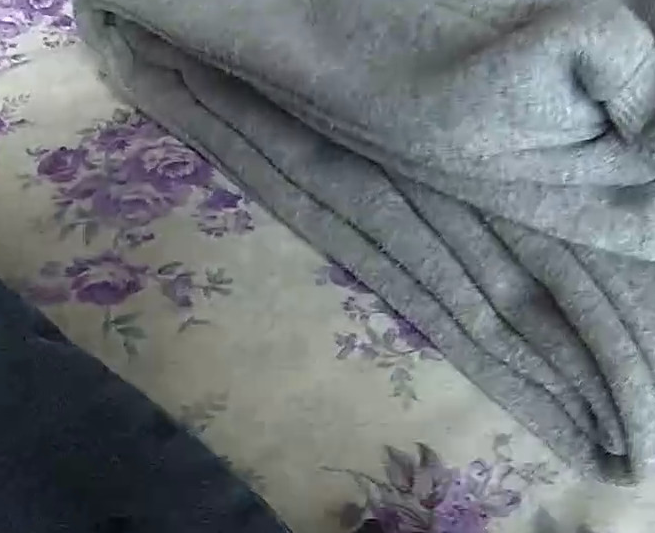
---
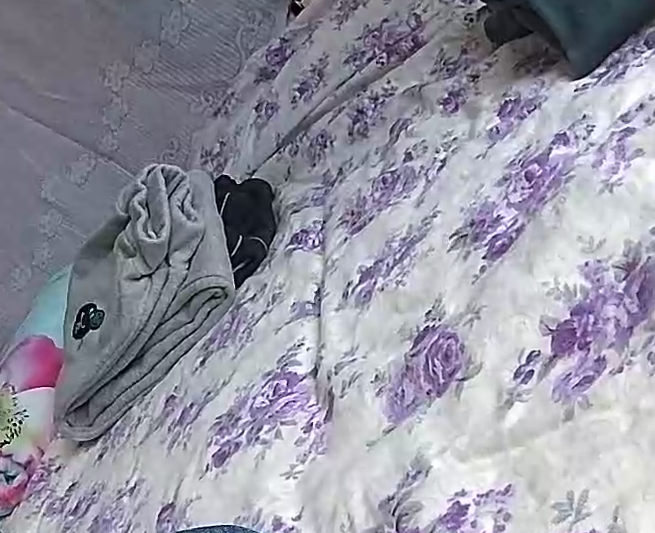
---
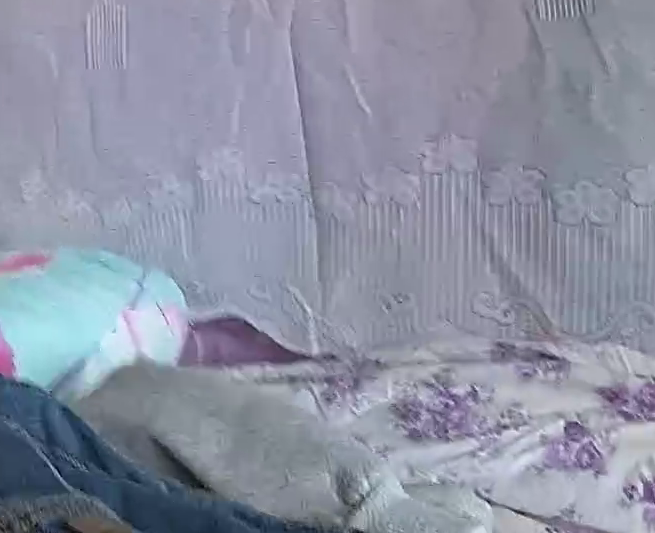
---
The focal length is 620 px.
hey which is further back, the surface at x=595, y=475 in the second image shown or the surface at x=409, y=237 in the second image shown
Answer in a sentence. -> For the surface at x=595, y=475 in the second image shown versus the surface at x=409, y=237 in the second image shown, the deeper object is the surface at x=409, y=237 in the second image shown.
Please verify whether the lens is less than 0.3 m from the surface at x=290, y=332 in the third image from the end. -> Yes.
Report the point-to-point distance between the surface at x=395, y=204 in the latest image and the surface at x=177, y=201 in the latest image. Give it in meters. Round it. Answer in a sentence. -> The distance of the surface at x=395, y=204 in the latest image from the surface at x=177, y=201 in the latest image is about 0.21 m.
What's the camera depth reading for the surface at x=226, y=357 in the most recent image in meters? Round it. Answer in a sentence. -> Looking through the camera, the surface at x=226, y=357 in the most recent image is about 0.59 m away.
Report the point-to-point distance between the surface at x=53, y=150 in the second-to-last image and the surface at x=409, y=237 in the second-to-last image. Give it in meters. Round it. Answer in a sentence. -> A string stretched from the surface at x=53, y=150 in the second-to-last image to the surface at x=409, y=237 in the second-to-last image would measure 0.74 m.
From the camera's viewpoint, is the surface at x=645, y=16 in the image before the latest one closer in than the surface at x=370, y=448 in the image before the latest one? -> No.
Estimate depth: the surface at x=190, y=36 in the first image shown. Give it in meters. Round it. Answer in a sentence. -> By my estimate, the surface at x=190, y=36 in the first image shown is 0.17 m from the camera.
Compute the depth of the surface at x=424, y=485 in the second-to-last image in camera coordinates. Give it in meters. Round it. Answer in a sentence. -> The surface at x=424, y=485 in the second-to-last image appears at a camera distance of 0.17 m.
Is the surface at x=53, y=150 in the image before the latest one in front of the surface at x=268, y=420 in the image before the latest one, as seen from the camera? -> No.
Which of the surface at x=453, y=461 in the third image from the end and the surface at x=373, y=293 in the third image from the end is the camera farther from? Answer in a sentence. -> Between the surface at x=453, y=461 in the third image from the end and the surface at x=373, y=293 in the third image from the end, the greater distance from the camera belongs to the surface at x=373, y=293 in the third image from the end.
